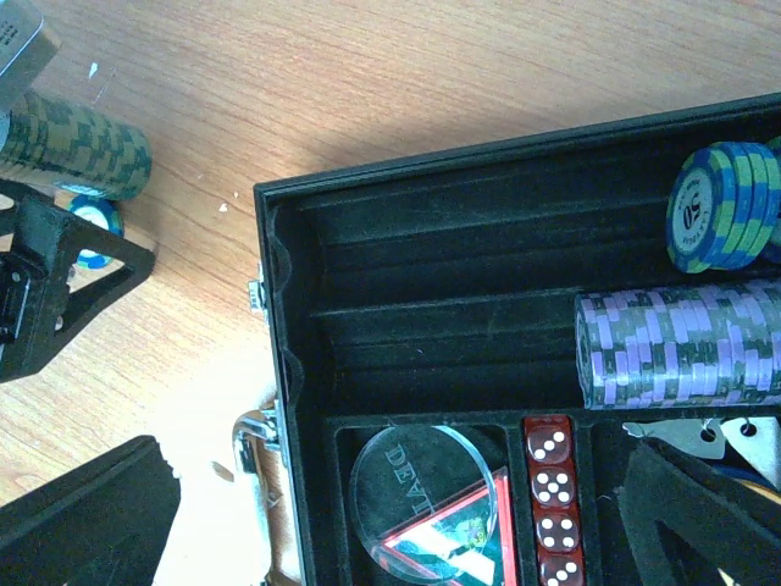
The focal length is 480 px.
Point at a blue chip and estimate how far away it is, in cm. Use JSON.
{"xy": [701, 208], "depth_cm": 15.1}
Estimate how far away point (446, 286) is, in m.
0.194
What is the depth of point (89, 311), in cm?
20.6
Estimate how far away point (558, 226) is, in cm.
18.4
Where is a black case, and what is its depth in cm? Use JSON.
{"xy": [427, 275], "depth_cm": 19.7}
